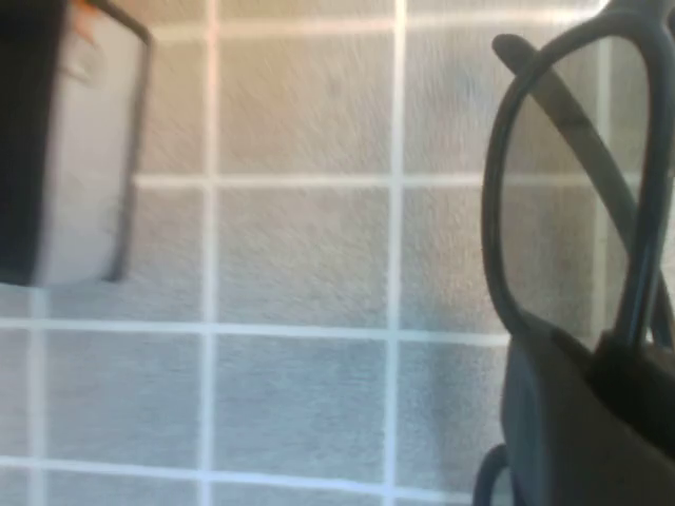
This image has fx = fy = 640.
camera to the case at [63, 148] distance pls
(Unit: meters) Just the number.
0.144
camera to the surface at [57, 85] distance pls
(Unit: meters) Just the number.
0.139
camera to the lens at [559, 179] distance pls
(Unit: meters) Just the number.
0.157
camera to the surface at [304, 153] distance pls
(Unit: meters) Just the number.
0.167
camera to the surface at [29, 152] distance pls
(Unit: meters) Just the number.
0.139
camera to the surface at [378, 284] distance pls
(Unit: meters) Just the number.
0.165
